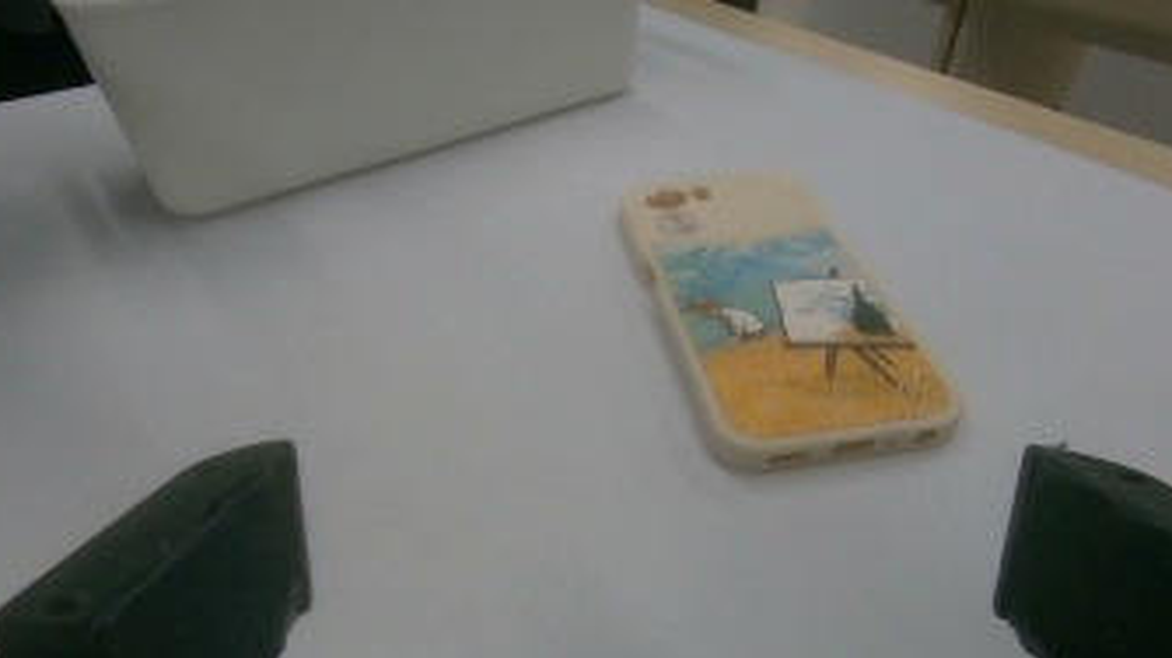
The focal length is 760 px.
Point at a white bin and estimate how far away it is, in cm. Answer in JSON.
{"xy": [344, 82], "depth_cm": 34.5}
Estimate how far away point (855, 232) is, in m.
0.327
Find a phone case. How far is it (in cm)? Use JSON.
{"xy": [792, 323], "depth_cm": 25.8}
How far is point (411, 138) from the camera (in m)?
0.379
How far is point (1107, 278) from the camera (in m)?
0.297
